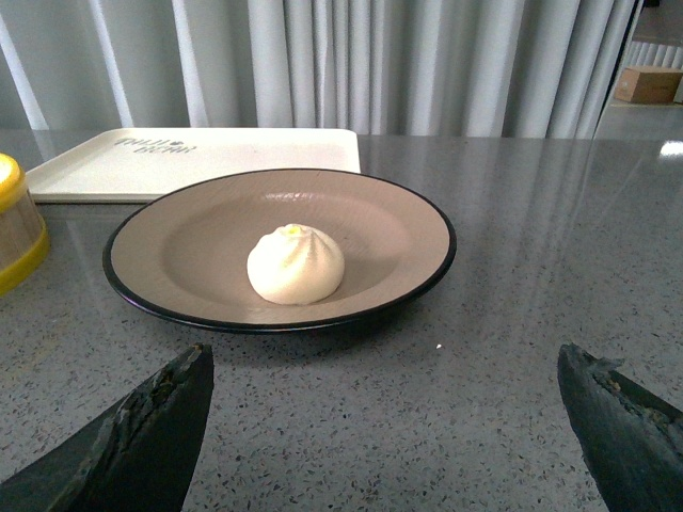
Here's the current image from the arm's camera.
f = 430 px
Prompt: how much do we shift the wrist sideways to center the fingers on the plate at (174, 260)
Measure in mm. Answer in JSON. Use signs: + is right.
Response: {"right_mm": -121}

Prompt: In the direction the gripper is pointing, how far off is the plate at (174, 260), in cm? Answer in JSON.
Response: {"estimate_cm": 17.1}

